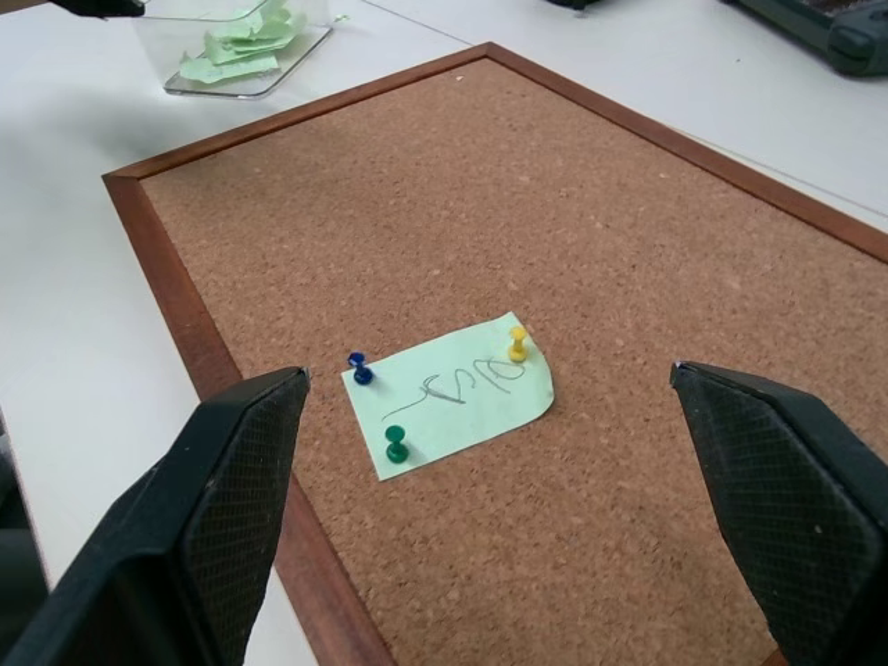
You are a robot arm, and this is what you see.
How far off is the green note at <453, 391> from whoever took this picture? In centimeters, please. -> 20.6 cm
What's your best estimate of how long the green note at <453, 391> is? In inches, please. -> 2.9 in
